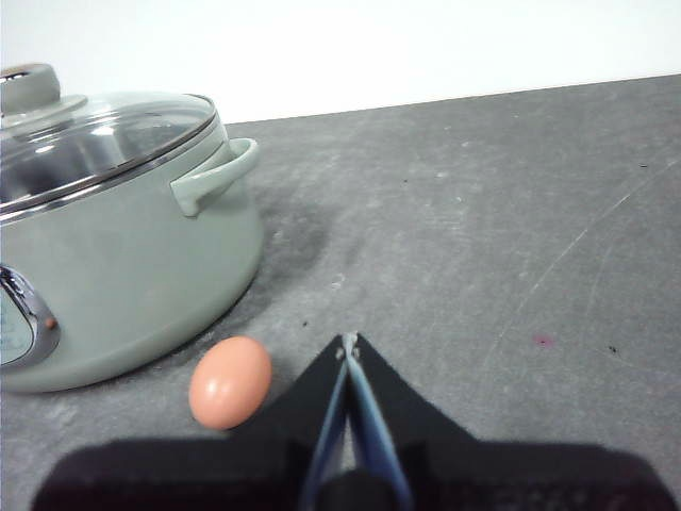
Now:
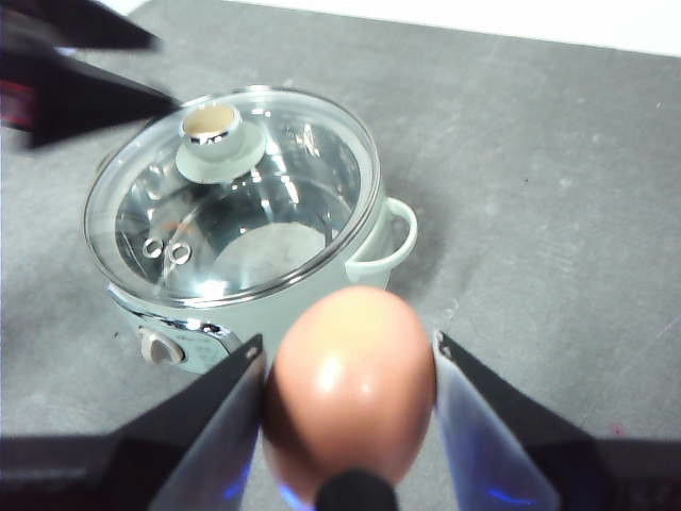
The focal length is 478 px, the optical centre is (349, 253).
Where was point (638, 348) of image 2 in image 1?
[545, 267]
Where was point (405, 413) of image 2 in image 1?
moved
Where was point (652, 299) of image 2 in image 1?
[548, 229]
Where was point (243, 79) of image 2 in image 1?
hidden
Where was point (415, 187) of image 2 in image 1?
[296, 206]
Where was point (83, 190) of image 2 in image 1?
out of view
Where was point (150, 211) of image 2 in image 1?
out of view
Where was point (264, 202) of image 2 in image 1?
hidden
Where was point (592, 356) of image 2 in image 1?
[496, 284]
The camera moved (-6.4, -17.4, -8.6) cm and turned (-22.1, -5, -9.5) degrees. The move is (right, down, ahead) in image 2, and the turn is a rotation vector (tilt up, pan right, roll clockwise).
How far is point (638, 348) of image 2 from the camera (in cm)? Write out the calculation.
Match in image 1: (545, 267)
Lens distortion: small
With the camera's turn undone = (545, 267) rotated by (22.1, 5, 9.5) degrees = (619, 113)
Parallax in y = 113 - 348 = -235 px
Pixels from centre = 113 - 253 = -140 px
Depth = (focal length · move down - pixels from centre · move ahead) / parallax = (478 · (-17.4) - (-140) · (-8.6)) / (-235) = (-8317.2 - 1204) / (-235) = -9521.2 / (-235) = 40.5 cm
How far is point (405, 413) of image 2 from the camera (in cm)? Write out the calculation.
Match in image 1: it moved, so can't triangulate
Depth ≈ 10.4 cm
